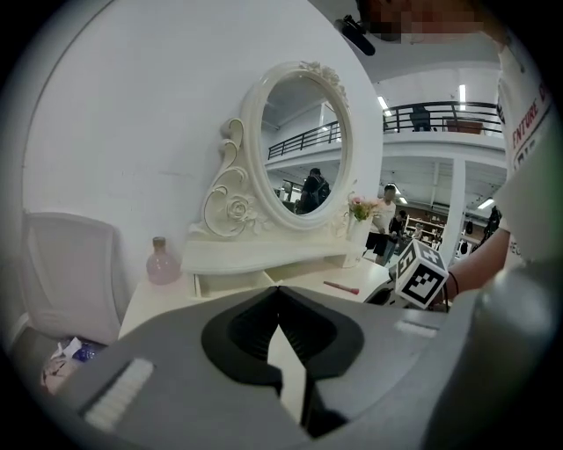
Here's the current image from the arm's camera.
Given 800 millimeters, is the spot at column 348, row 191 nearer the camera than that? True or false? True.
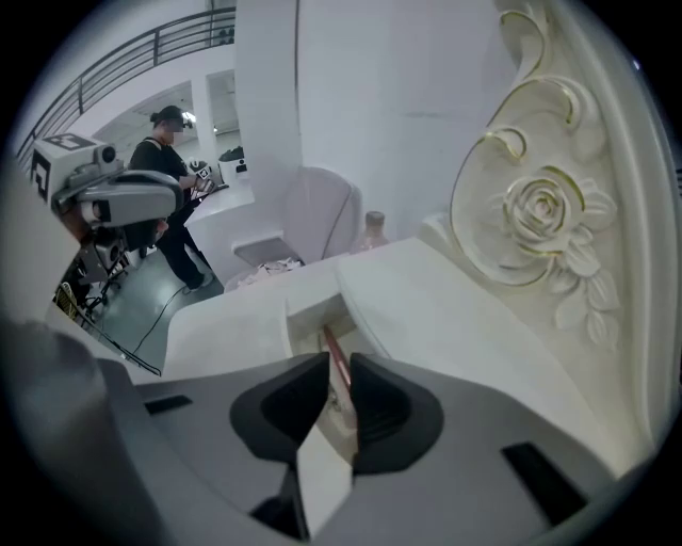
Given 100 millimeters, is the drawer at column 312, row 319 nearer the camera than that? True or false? False.
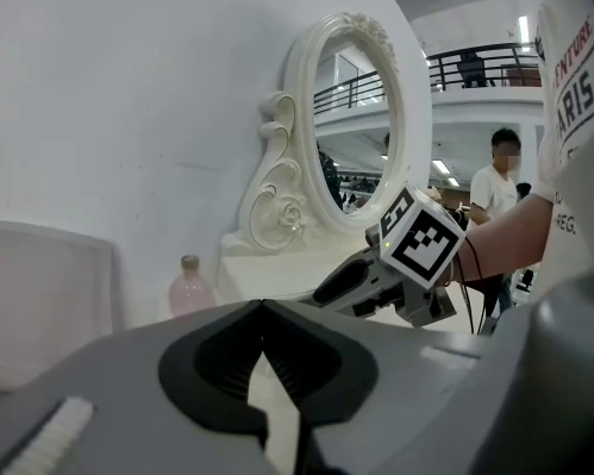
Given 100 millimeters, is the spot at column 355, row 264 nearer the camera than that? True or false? False.
